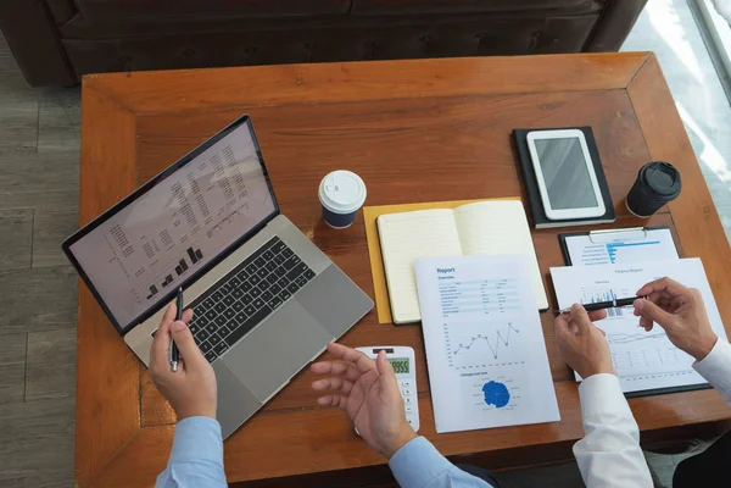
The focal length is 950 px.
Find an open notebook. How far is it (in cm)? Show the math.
Pixel: (451, 242)
Edges: (384, 260), (529, 228)
Size in pixels = sqrt((529 - 384)^2 + (260 - 228)^2) = 148 px
True size: about 26.5 cm
Distance = focal length * true size / size in pixels = 950 * 26.5 / 148 = 170.1 cm
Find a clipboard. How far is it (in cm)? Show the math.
Pixel: (637, 238)
Edges: (606, 229), (674, 392)
Size in pixels = sqrt((674 - 606)^2 + (392 - 229)^2) = 177 px
True size: about 32.3 cm
Distance = focal length * true size / size in pixels = 950 * 32.3 / 177 = 173.4 cm
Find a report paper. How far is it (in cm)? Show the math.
Pixel: (484, 343)
Edges: (461, 256), (504, 425)
Size in pixels = sqrt((504 - 461)^2 + (425 - 256)^2) = 174 px
True size: about 29.7 cm
Distance = focal length * true size / size in pixels = 950 * 29.7 / 174 = 162.2 cm
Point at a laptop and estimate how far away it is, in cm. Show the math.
Pixel: (218, 272)
Edges: (130, 194), (316, 355)
Size in pixels = sqrt((316 - 130)^2 + (355 - 194)^2) = 246 px
True size: about 40.4 cm
Distance = focal length * true size / size in pixels = 950 * 40.4 / 246 = 156.0 cm
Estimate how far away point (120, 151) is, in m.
1.711
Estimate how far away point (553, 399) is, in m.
1.602
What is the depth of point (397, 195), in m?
1.747
